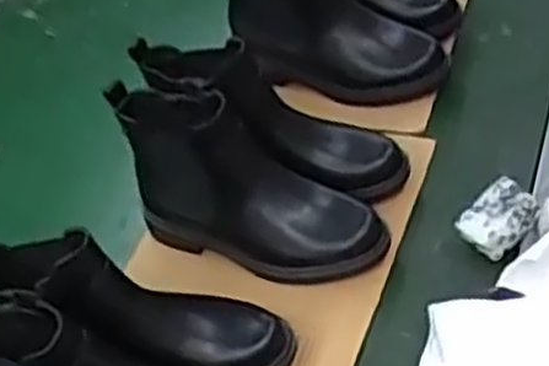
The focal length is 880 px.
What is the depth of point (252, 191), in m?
0.754
